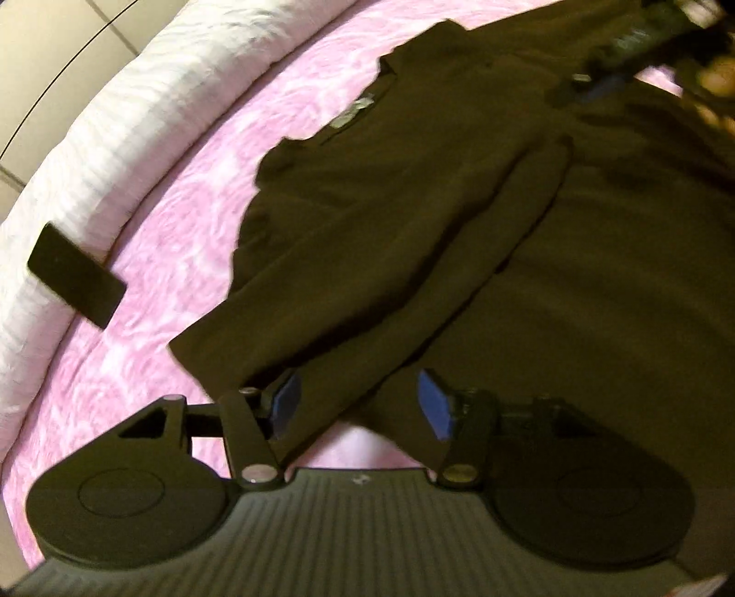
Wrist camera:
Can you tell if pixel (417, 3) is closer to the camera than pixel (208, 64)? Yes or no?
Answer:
No.
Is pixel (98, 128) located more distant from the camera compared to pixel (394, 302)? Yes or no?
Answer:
Yes.
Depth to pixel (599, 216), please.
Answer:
Approximately 19.7cm.
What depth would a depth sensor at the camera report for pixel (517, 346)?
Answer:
Approximately 19.2cm.
